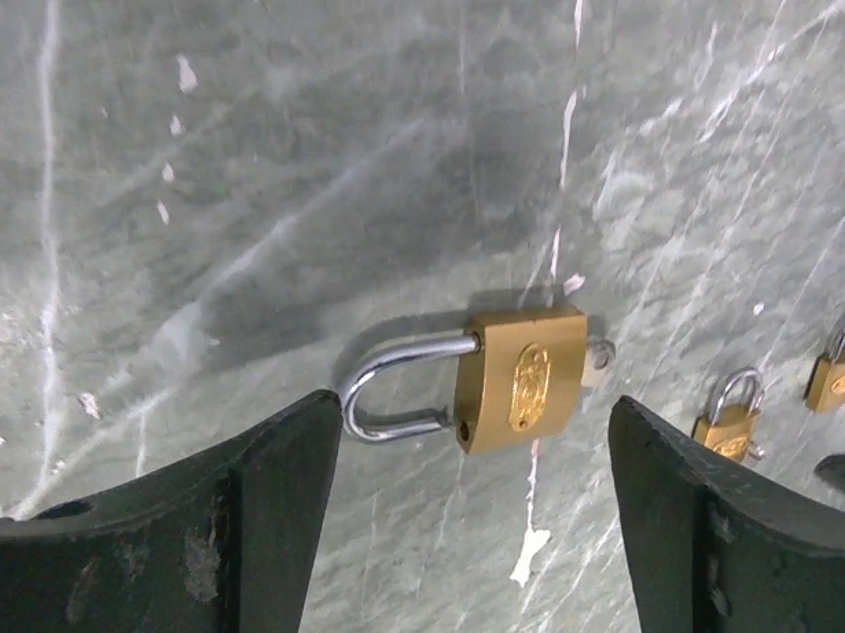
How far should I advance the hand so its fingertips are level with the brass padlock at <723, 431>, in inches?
2.5 in

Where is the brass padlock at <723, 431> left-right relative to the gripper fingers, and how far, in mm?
113 mm to the right

